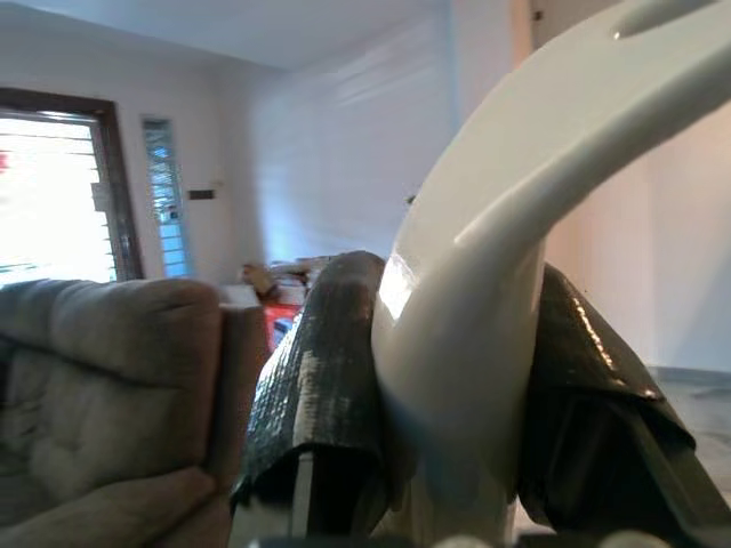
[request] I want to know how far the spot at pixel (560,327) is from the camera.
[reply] Maybe 2.6 inches.
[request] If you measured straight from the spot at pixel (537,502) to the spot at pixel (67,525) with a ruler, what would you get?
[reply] Estimated: 39.7 inches.
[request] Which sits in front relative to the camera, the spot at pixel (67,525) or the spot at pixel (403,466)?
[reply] The spot at pixel (403,466) is in front.
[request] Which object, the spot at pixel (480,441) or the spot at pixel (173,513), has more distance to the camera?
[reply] Looks like the spot at pixel (173,513).
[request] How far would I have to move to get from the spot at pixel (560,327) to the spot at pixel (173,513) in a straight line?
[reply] About 38.8 inches, straight-line.
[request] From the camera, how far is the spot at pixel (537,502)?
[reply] It's roughly 2.5 inches from the lens.
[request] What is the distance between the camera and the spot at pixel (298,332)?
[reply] The spot at pixel (298,332) sits about 2.6 inches away.
